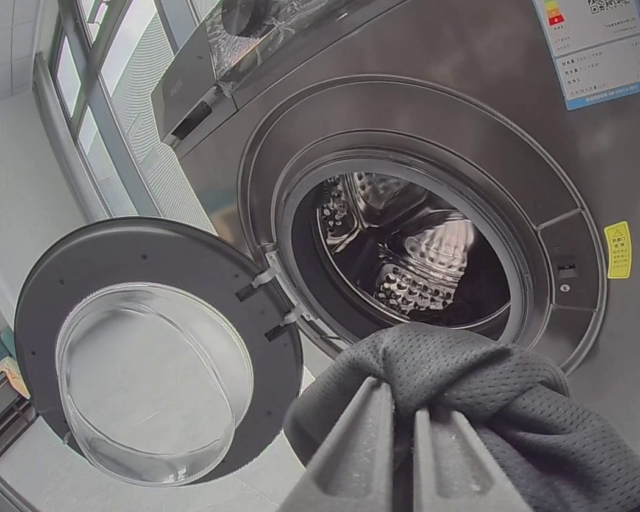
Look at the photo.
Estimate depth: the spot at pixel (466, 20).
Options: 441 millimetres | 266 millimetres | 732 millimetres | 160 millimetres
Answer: 160 millimetres
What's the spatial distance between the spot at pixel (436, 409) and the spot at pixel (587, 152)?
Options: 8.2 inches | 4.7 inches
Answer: 8.2 inches
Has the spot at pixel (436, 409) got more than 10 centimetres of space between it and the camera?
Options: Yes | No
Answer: No
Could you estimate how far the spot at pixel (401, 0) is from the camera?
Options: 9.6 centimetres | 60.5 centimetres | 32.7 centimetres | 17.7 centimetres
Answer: 17.7 centimetres
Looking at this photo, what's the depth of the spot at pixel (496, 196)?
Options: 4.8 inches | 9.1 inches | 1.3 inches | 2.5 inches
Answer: 9.1 inches
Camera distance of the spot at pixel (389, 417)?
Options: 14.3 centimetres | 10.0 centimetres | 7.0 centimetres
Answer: 7.0 centimetres
